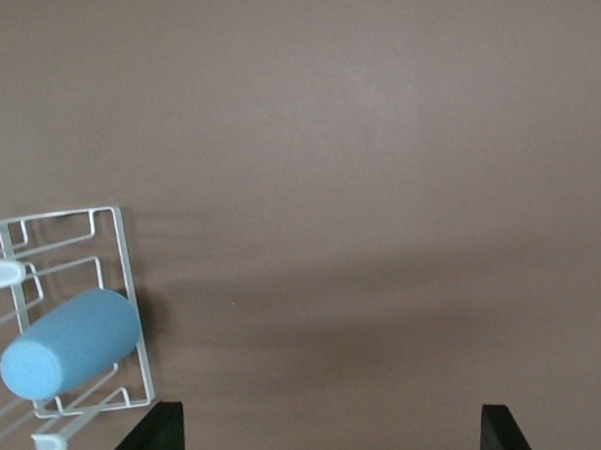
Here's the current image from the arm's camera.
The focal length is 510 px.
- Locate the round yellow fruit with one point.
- Can't see any round yellow fruit
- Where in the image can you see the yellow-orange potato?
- No yellow-orange potato in view
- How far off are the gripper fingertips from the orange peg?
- Orange peg not found
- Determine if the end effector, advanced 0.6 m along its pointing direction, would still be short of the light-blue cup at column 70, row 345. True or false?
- False
